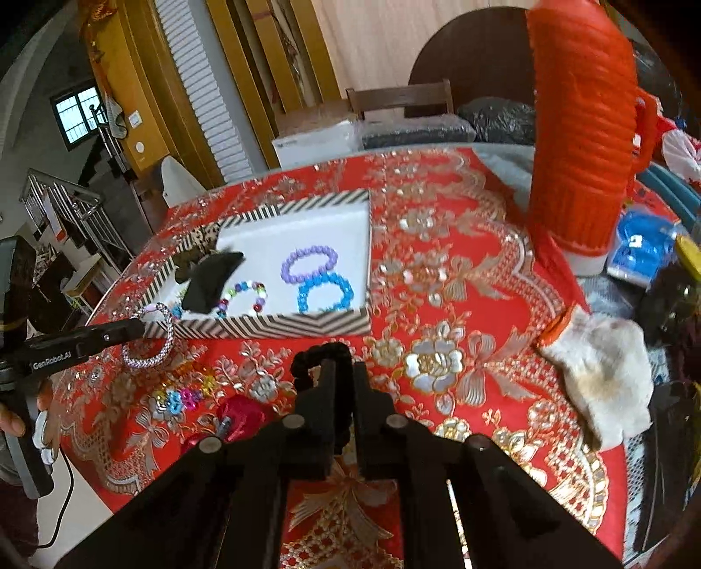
lens-to-spot at (x=116, y=326) distance:
161mm.
d(the spot at (x=392, y=454), the spot at (x=473, y=418)):
133mm.
farther-by the spot at (x=473, y=418) vs the spot at (x=392, y=454):
96mm.
the spot at (x=269, y=305) distance from lens:
292mm.
larger camera distance the spot at (x=399, y=125) or the spot at (x=211, y=176):
The spot at (x=211, y=176).
